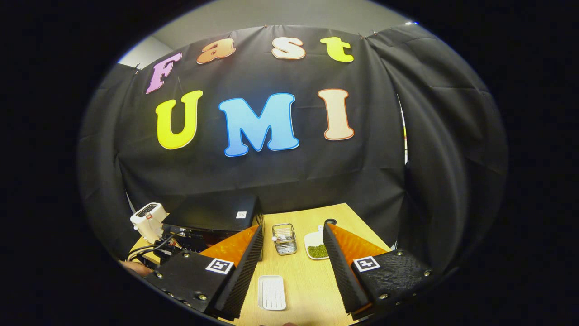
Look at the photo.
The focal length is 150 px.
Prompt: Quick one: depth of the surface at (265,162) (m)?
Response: 0.620 meters.

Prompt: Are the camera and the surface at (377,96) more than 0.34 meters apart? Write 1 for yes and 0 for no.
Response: 1

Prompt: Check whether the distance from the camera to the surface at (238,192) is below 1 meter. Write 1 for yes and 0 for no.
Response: 1

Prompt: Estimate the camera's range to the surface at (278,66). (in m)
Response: 0.529 meters.

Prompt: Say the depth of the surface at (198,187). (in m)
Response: 0.602 meters.

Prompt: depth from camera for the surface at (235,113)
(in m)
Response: 0.557 meters.

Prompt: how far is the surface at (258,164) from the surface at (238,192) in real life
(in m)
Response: 0.182 meters.

